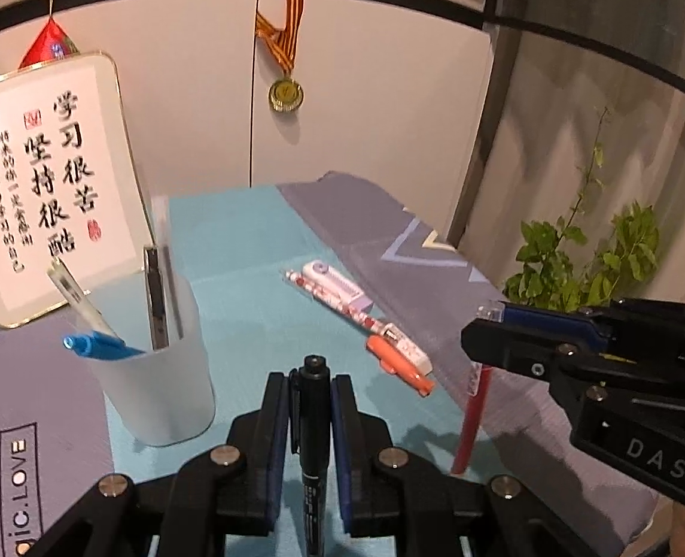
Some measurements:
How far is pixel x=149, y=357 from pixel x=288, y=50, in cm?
roughly 56.9 centimetres
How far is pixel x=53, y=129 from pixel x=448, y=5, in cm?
roughly 75.4 centimetres
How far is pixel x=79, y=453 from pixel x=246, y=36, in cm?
roughly 61.2 centimetres
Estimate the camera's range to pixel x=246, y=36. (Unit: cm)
roughly 49.9 centimetres
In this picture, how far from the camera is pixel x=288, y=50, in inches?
roughly 20.9 inches
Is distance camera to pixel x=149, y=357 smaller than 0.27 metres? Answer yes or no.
yes
